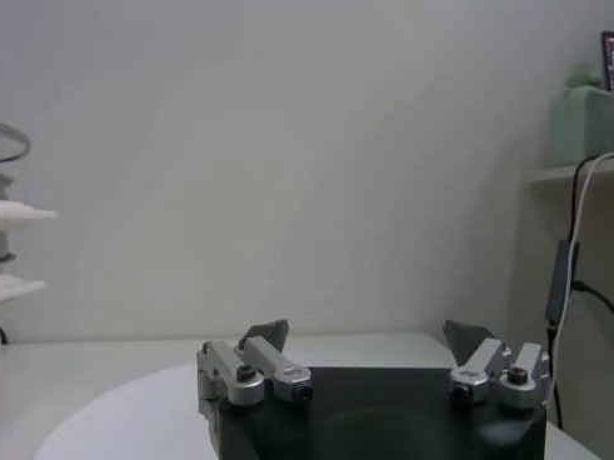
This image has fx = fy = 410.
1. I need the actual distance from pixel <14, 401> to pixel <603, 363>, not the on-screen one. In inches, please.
38 in
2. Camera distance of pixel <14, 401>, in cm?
45 cm
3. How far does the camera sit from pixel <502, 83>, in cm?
72 cm
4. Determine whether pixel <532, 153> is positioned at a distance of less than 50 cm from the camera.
no
